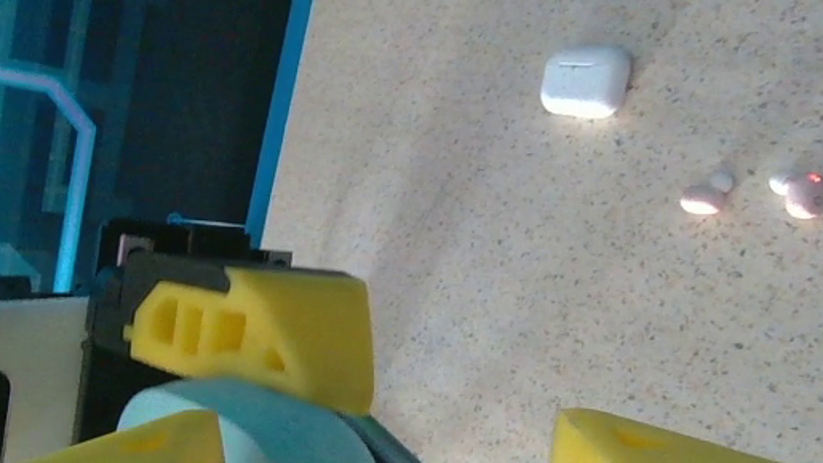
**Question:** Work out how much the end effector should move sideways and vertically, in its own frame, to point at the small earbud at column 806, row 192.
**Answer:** right 20.0cm, then down 5.0cm

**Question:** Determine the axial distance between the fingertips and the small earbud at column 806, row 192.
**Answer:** 19.7cm

